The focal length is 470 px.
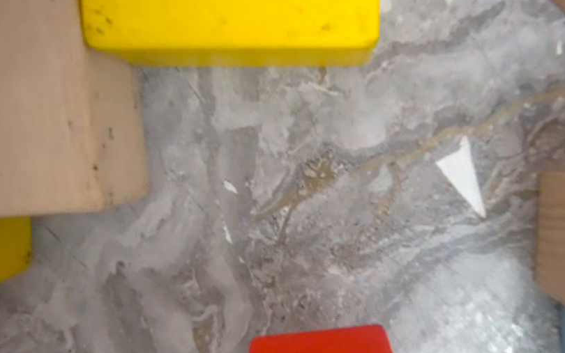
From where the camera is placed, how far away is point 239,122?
121 mm

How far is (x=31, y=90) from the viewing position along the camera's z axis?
0.317 ft

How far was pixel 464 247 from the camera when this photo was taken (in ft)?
0.386

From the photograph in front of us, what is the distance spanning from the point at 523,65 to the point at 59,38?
0.337ft

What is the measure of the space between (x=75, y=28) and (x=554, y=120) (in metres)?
0.109

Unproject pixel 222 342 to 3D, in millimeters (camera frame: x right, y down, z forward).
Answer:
(-16, 42, 126)

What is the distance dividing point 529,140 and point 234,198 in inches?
3.01

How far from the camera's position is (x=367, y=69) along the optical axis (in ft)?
0.383

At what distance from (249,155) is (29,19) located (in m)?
0.051

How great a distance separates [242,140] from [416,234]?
5.0cm

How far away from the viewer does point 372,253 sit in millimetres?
120

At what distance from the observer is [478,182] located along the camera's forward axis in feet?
0.381

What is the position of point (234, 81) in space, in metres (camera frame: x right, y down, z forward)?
(-0.011, -0.021, 0.120)

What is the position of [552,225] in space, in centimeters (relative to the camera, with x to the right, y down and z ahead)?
(6.5, 1.1, 10.6)

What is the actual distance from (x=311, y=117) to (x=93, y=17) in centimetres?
5.1

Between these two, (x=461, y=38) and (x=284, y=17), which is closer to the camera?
(x=284, y=17)

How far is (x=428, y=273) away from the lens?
0.391ft

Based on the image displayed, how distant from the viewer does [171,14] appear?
0.310 ft

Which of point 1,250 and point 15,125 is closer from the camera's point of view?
point 15,125

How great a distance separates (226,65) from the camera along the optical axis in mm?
115

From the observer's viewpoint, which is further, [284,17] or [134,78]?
[134,78]
